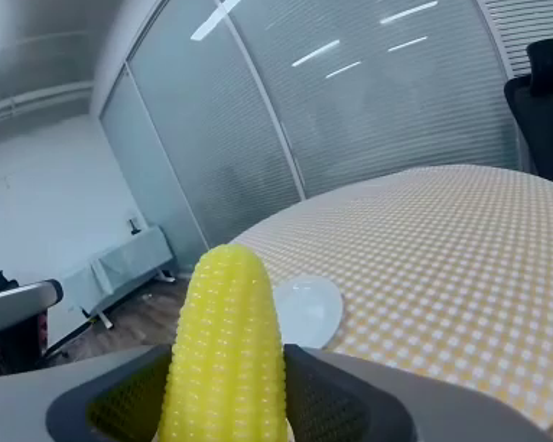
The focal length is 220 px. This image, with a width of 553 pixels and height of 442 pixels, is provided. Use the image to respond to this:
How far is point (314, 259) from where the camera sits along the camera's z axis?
461 mm

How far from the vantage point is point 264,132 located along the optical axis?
3.952 feet

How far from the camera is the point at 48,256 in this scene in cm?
160.2

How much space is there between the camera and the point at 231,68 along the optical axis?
1.111 metres

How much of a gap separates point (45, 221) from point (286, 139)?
2672mm

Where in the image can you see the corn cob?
(221,428)

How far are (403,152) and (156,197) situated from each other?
2139 mm

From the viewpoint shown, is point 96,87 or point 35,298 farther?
point 96,87

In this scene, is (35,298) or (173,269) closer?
(35,298)

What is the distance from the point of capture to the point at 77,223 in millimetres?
1898

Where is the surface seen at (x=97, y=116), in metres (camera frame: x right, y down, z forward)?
(-2.122, -1.378, 2.022)

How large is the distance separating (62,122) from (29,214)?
48.09 inches

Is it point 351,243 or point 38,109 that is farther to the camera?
point 38,109

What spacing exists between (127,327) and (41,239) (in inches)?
57.58

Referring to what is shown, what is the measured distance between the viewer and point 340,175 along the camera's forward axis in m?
1.119

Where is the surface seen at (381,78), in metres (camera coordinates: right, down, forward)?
(0.462, -0.594, 0.840)

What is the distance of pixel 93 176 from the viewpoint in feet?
6.764

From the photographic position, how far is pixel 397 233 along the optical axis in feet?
1.458
